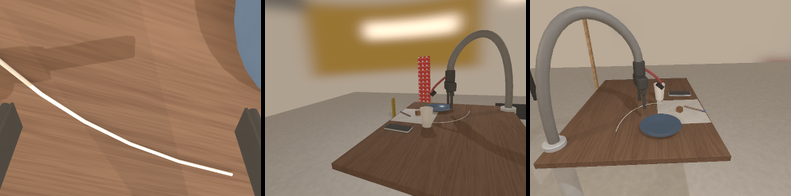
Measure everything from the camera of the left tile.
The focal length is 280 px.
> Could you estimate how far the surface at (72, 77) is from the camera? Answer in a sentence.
The picture puts the surface at (72, 77) at a depth of 7.9 inches.
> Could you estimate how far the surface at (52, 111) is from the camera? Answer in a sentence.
The picture puts the surface at (52, 111) at a depth of 8.9 inches.
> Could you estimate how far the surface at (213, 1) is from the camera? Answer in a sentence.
The picture puts the surface at (213, 1) at a depth of 6.3 inches.
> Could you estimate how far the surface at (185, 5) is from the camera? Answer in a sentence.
The picture puts the surface at (185, 5) at a depth of 6.3 inches.
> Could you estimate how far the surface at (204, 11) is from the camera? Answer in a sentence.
The picture puts the surface at (204, 11) at a depth of 6.4 inches.
